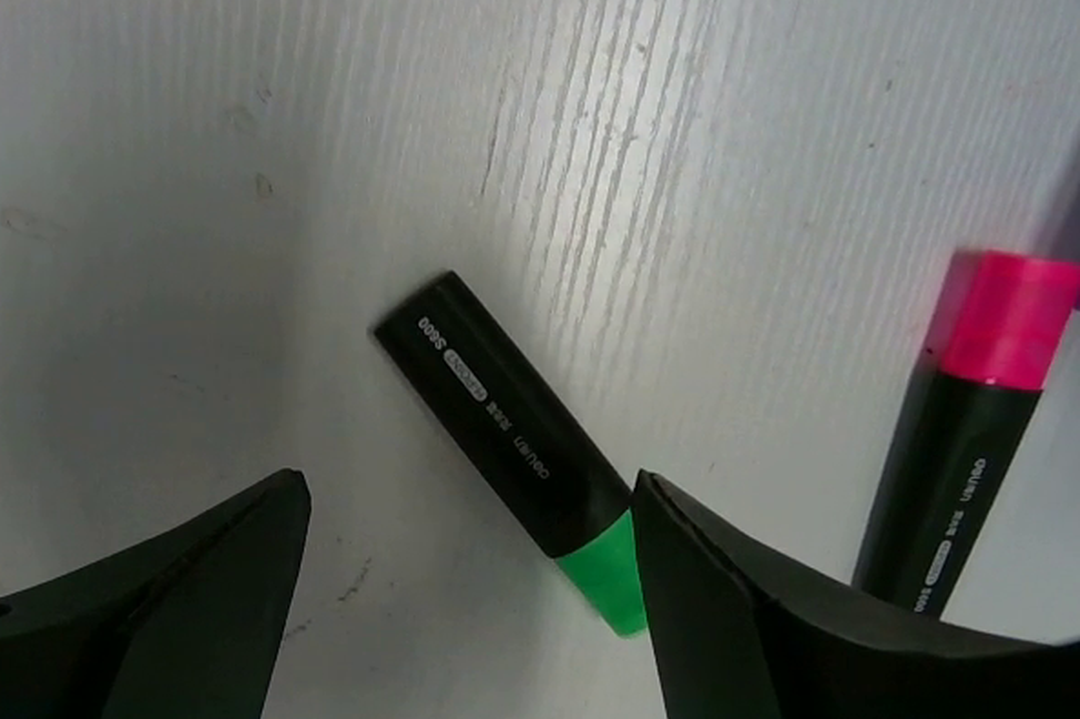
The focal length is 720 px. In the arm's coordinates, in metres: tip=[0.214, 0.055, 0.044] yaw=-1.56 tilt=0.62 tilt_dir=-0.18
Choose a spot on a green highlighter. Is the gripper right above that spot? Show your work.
Green highlighter: at (499, 410)
Spot straight below the gripper: (458, 443)
Offset right in the picture ≈ 0.010 m
Offset up in the picture ≈ 0.009 m
Picture right, in the arm's axes = (cos(yaw), sin(yaw)) = (cos(-1.56), sin(-1.56)) = (0.011, -1.000)
Picture up, in the arm's axes = (-sin(yaw), cos(yaw)) = (1.000, 0.011)
Move = offset right × picture right + offset up × picture up = 0.010 × (0.011, -1.000) + 0.009 × (1.000, 0.011) = (0.009, -0.010) m
Goal = tip + move = (0.214, 0.055) + (0.009, -0.010) = (0.223, 0.045) m
Distance to move = √(0.009² + (-0.010)²) = 0.013 m
Lined up (within 0.02 m)? 0.013 < 0.02, so yes
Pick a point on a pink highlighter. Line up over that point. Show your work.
Pink highlighter: at (984, 392)
Spot straight below the gripper: (458, 443)
Offset right in the picture ≈ 0.133 m
Offset up in the picture ≈ 0.011 m
Picture right, in the arm's axes = (cos(yaw), sin(yaw)) = (cos(-1.56), sin(-1.56)) = (0.011, -1.000)
Picture up, in the arm's axes = (-sin(yaw), cos(yaw)) = (1.000, 0.011)
Move = offset right × picture right + offset up × picture up = 0.133 × (0.011, -1.000) + 0.011 × (1.000, 0.011) = (0.012, -0.133) m
Goal = tip + move = (0.214, 0.055) + (0.012, -0.133) = (0.226, -0.078) m
Distance to move = √(0.012² + (-0.133)²) = 0.134 m
Lined up before moving (within 0.02 m)? 0.134 ≥ 0.02, so no
